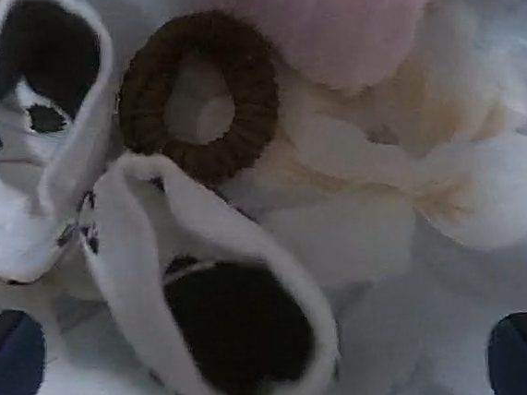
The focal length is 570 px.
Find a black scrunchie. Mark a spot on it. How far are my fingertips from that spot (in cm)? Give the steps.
Where the fingertips would meet: at (256, 312), depth ≈ 12.9 cm
Black scrunchie: at (213, 37), depth ≈ 14.5 cm
Forward = object depth − fingertip depth = 14.5 − 12.9 = 1.6 cm
Right of the fingertips ≈ -1.1 cm
Down from the fingertips ≈ -6.7 cm
Total distance = √(forward² + right² + down²) = √(1.6² + (-1.1)² + (-6.7)²) = 7.0 cm
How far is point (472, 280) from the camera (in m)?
0.128
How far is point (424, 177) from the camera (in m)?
0.135
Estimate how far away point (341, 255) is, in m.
0.131
